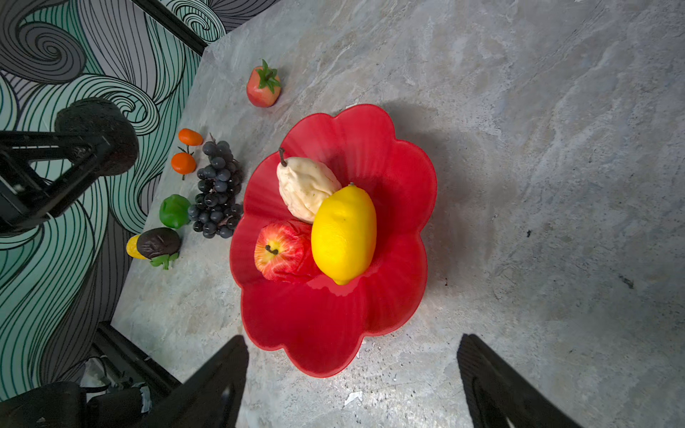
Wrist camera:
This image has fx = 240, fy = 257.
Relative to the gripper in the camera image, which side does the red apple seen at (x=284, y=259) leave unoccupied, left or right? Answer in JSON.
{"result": "right"}

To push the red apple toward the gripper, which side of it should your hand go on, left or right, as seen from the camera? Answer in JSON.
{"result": "left"}

